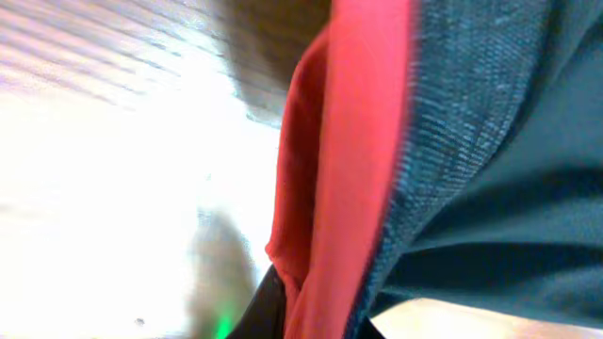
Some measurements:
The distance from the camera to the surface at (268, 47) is 12 centimetres.
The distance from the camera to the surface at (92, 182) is 14 centimetres.
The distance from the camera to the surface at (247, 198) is 15 centimetres.
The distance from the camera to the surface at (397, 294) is 20 centimetres.
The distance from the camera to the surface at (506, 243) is 19 centimetres.
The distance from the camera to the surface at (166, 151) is 14 centimetres.
